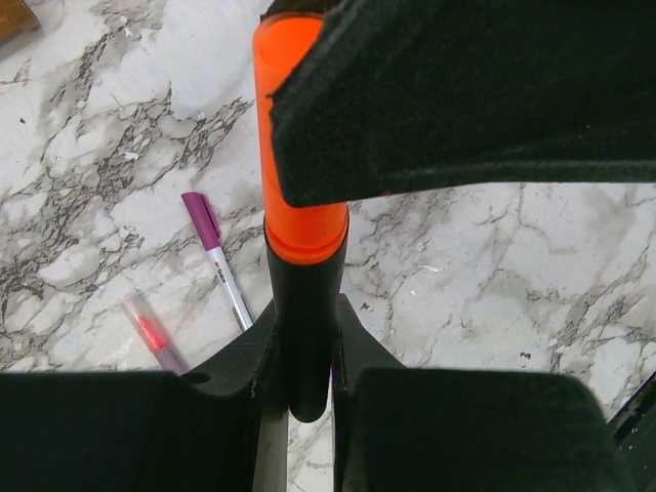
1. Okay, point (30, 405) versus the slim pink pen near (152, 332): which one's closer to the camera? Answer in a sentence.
Between the slim pink pen near (152, 332) and point (30, 405), the nearer to the camera turns out to be point (30, 405).
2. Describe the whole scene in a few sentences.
A dark gripper holds a black marker with an orange end above a white surface with grey marble-like veins. A white pen with a purple cap and a pinkish pen lie on the surface to the left. Part of a brown object shows in the top left corner.
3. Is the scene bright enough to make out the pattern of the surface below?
Yes, the surface is well lit and its veined pattern is clearly visible.
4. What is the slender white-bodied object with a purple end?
A pen with its cap on
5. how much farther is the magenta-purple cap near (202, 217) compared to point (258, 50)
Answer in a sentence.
The difference in camera distance, the magenta-purple cap near (202, 217) minus point (258, 50), is 210mm.
